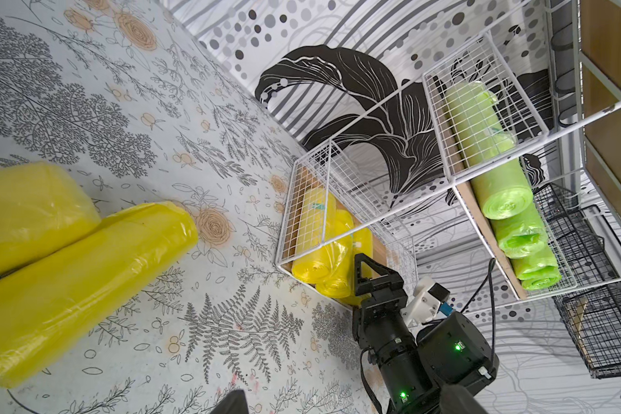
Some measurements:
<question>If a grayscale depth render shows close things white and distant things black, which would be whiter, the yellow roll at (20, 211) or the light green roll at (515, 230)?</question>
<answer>The yellow roll.</answer>
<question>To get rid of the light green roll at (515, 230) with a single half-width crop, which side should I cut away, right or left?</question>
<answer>Right.</answer>
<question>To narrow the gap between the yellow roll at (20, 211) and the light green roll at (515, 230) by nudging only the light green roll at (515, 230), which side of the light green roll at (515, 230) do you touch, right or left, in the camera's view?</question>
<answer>Right.</answer>
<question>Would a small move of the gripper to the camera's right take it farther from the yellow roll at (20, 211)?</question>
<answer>Yes.</answer>
